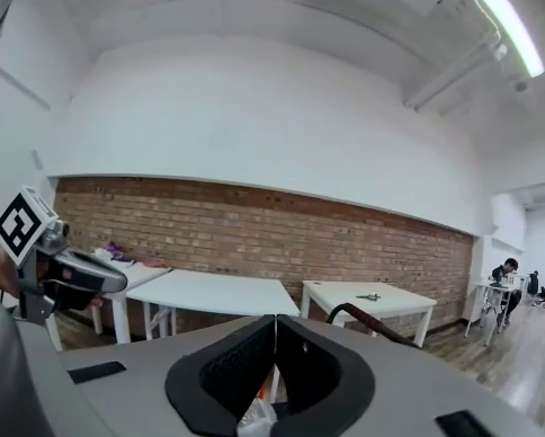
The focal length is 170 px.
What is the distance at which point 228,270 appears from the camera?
120.0cm

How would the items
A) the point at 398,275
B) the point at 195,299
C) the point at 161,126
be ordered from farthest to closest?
the point at 398,275 > the point at 161,126 > the point at 195,299

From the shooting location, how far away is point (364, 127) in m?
1.33

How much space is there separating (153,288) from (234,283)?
0.48 meters

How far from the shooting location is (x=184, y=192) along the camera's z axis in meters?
1.23

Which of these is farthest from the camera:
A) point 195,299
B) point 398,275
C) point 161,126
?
point 398,275

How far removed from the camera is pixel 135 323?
1.04 meters

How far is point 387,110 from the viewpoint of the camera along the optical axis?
140.7cm

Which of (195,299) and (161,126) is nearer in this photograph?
(195,299)

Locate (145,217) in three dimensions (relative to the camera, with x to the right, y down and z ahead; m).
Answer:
(-0.995, -0.021, 1.162)

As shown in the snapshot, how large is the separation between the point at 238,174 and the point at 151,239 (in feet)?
2.74

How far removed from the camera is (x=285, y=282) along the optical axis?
48.91 inches

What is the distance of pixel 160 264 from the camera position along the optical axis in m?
1.08

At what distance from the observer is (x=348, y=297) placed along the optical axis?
0.89 meters

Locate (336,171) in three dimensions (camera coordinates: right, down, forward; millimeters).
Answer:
(485, -364, 1245)

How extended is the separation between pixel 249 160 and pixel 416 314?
2294 mm

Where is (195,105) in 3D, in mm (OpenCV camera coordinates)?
(-606, -905, 1166)

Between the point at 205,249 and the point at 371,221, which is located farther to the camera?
the point at 371,221

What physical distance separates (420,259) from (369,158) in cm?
121.2

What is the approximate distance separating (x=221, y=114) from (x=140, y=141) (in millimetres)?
669

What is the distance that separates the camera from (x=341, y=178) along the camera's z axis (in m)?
1.25

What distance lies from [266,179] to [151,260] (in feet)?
3.45

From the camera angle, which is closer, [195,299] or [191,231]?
[195,299]
